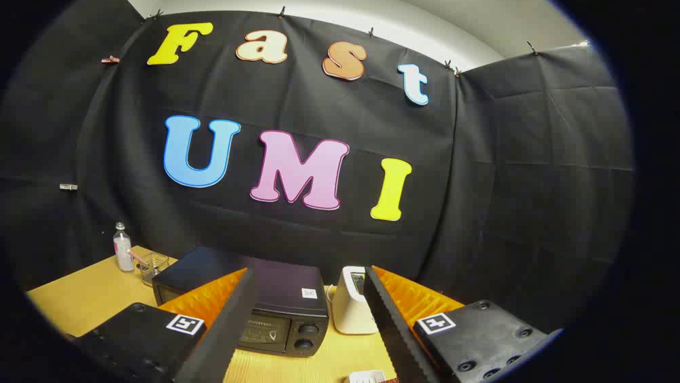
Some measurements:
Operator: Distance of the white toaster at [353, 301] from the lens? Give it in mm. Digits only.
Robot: 455
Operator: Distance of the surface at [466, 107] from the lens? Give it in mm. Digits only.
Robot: 1083
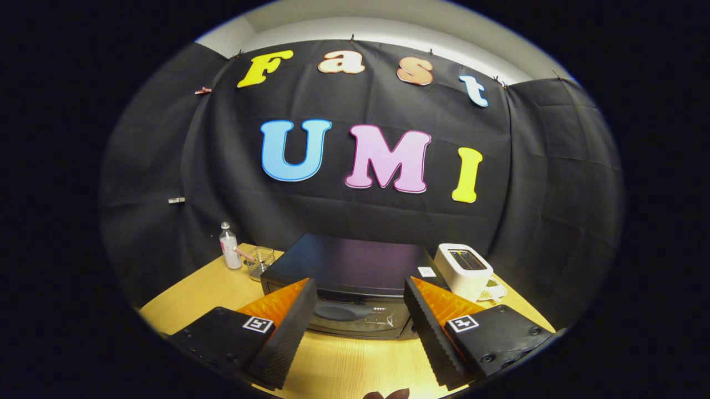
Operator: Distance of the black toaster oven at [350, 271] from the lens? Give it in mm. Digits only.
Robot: 295
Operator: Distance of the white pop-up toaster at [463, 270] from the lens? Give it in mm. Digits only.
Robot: 362
